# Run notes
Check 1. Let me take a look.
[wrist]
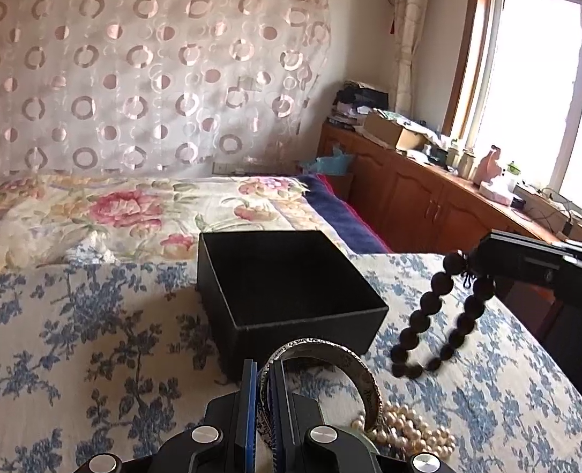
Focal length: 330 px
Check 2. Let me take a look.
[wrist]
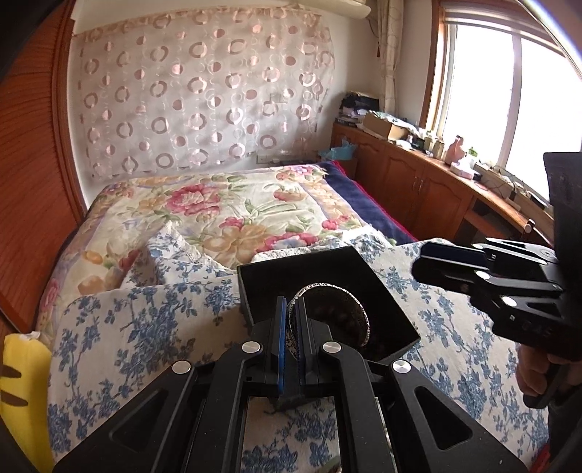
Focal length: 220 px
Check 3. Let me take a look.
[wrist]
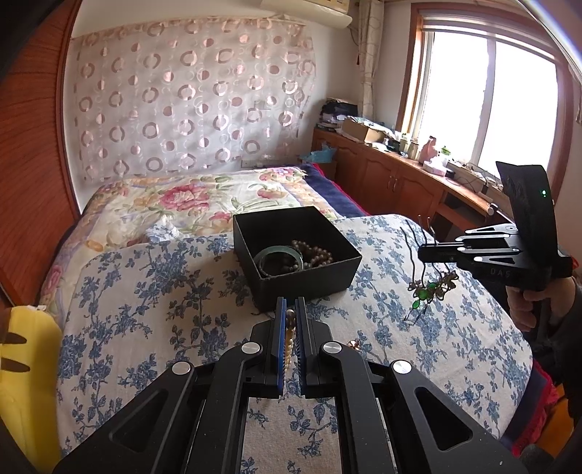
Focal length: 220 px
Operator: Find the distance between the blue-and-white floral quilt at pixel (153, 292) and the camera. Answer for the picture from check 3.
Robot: 0.24 meters
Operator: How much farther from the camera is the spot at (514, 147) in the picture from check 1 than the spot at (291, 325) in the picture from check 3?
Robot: 1.43 meters
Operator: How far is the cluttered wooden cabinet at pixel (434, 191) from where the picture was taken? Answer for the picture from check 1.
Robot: 1.52 meters
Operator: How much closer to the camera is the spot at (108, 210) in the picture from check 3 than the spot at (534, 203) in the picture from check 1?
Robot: 0.54 meters
